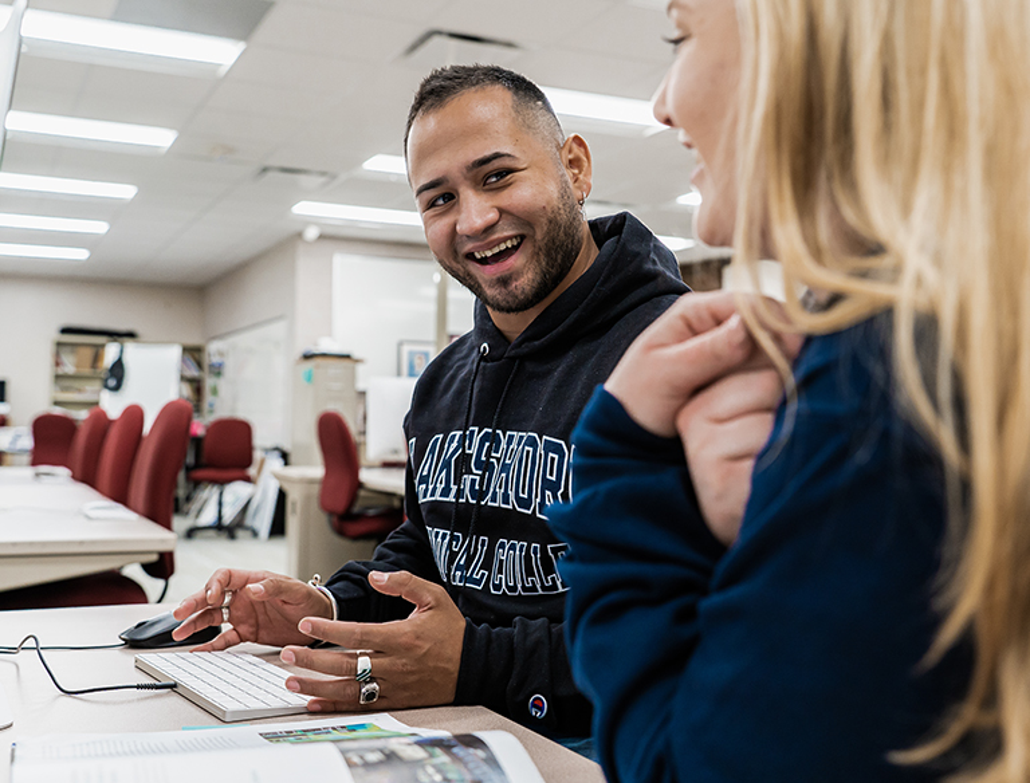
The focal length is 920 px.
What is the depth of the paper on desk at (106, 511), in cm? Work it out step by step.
Edges: (82, 512), (136, 513)
Real size ≈ 16.5 cm
Size in pixels = sqrt((136 - 82)^2 + (513 - 512)^2) = 54 px
Distance = focal length * real size / size in pixels = 920 * 16.5 / 54 = 281.1 cm
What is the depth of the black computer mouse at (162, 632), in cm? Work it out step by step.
Edges: (119, 637), (220, 627)
Real size ≈ 13.2 cm
Size in pixels = sqrt((220 - 119)^2 + (637 - 627)^2) = 101 px
Distance = focal length * real size / size in pixels = 920 * 13.2 / 101 = 120.2 cm
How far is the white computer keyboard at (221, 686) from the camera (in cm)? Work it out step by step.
Edges: (135, 656), (306, 711)
Real size ≈ 19.5 cm
Size in pixels = sqrt((306 - 135)^2 + (711 - 656)^2) = 180 px
Distance = focal length * real size / size in pixels = 920 * 19.5 / 180 = 99.7 cm
